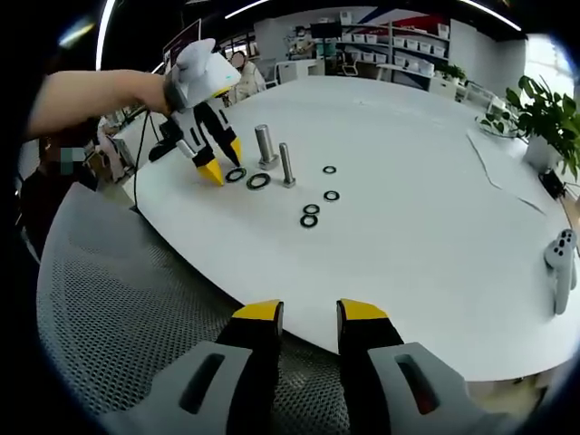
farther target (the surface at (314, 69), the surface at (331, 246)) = The surface at (314, 69)
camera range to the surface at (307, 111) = 46 centimetres
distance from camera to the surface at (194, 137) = 21 centimetres
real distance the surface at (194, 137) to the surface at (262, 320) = 23 centimetres
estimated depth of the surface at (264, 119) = 46 centimetres
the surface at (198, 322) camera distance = 15 centimetres
